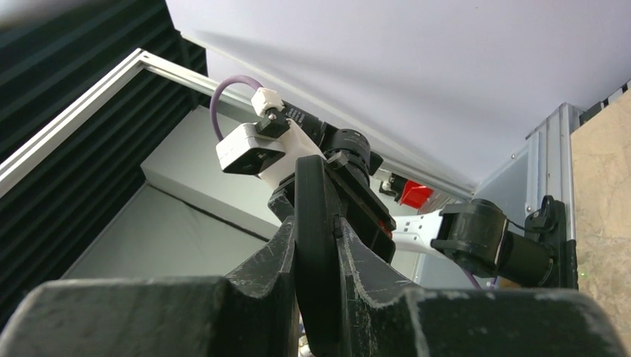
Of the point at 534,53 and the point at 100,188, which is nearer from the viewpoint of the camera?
the point at 534,53

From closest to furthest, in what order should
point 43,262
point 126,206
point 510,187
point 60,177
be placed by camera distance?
point 510,187 < point 60,177 < point 43,262 < point 126,206

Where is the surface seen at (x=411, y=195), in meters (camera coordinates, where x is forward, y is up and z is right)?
(1.366, -0.055, 0.382)

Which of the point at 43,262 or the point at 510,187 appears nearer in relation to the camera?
the point at 510,187

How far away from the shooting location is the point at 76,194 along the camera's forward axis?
2541 millimetres

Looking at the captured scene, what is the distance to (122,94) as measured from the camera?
8.157 feet

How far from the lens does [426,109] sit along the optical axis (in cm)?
70.5

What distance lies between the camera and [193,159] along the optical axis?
3.06m

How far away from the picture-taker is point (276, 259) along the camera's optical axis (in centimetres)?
10.6

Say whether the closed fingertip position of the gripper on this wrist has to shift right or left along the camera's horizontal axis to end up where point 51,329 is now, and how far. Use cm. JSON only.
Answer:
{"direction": "left", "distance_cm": 2.4}

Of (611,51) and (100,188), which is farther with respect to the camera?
(100,188)

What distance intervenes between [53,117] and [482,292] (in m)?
2.70

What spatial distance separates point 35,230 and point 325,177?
3093 millimetres

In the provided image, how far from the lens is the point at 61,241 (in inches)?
99.47

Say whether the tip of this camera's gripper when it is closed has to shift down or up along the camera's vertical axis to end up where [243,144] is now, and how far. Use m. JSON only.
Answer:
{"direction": "up", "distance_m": 0.055}

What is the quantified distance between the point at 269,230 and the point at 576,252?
8.697ft

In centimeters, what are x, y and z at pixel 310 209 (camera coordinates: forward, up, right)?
(12.4, -1.0, -0.4)

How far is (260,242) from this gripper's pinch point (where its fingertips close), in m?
3.02

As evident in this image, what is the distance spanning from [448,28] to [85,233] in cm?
321.5

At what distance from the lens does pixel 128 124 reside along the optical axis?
8.890ft

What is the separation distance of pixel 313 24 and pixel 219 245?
2681 millimetres

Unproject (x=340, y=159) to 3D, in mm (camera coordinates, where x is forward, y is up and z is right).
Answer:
(257, 19, 15)

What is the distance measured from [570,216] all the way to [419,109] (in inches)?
14.60

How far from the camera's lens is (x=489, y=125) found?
655 millimetres

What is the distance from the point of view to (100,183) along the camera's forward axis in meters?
2.67

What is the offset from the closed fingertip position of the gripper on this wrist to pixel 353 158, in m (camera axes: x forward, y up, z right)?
(0.166, 0.050, 0.033)

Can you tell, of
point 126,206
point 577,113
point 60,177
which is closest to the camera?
point 577,113
